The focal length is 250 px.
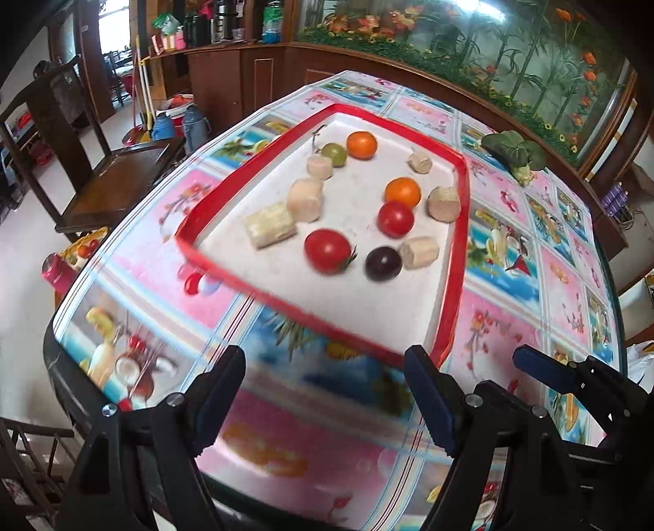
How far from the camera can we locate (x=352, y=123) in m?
0.304

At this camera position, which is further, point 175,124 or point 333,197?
point 175,124

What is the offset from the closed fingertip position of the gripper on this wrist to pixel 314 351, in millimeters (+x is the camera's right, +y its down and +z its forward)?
(-5, 10, 28)

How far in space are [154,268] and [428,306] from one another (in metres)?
0.218

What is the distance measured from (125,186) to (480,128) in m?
0.973

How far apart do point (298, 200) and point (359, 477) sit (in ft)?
0.653

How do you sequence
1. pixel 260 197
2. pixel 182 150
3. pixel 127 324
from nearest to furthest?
pixel 127 324
pixel 260 197
pixel 182 150

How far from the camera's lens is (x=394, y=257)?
0.171 meters

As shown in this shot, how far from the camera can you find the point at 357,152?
253 mm

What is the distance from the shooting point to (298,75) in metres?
1.025

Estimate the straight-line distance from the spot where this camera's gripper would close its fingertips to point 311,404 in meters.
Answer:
0.042

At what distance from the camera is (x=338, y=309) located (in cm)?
17.2

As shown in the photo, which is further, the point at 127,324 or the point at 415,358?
the point at 127,324

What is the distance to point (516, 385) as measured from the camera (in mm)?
160

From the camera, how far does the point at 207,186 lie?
211 millimetres

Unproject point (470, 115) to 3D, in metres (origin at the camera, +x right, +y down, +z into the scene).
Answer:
(0.724, -0.816, 0.876)

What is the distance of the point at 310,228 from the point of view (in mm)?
203

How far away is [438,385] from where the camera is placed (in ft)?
0.257

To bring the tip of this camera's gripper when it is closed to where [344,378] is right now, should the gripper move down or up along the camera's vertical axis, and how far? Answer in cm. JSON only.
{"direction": "down", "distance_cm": 2.7}

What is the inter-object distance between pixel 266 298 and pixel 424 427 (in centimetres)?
13.4

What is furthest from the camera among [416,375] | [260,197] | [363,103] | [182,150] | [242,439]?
[182,150]

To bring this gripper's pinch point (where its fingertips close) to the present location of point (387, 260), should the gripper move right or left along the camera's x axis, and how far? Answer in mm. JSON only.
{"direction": "right", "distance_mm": 45}

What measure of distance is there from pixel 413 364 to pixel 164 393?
0.148 metres

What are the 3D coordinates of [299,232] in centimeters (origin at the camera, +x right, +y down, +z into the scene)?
(-1.9, -3.9, 19.9)

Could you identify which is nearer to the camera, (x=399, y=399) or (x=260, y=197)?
(x=399, y=399)

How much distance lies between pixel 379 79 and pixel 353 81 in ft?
0.270

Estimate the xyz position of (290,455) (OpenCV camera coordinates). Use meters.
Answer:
(-0.019, 0.103, 0.122)
